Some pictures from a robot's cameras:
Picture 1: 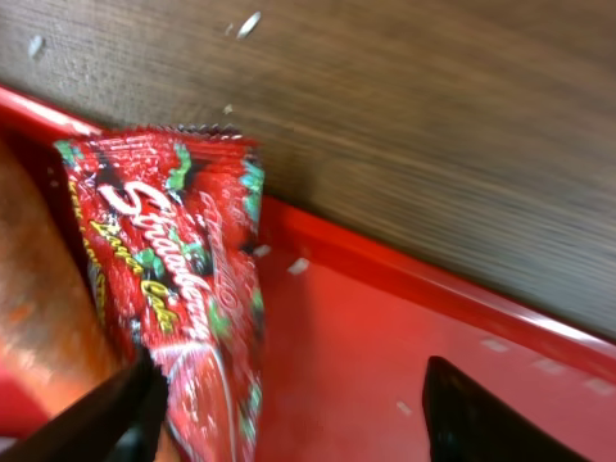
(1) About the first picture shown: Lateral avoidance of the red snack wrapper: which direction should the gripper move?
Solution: right
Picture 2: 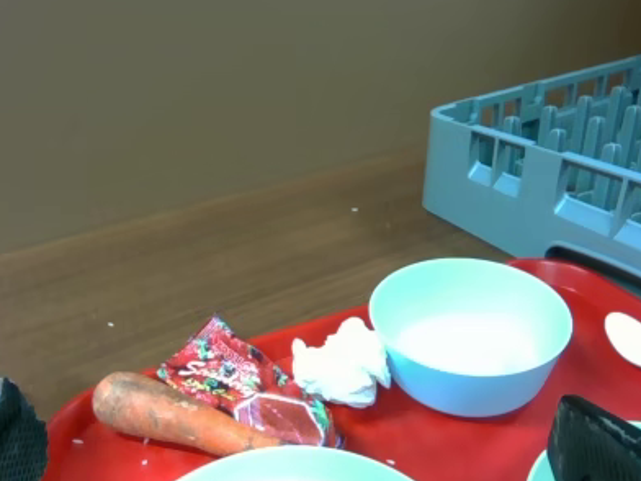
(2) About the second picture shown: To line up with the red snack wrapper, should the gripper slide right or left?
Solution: left
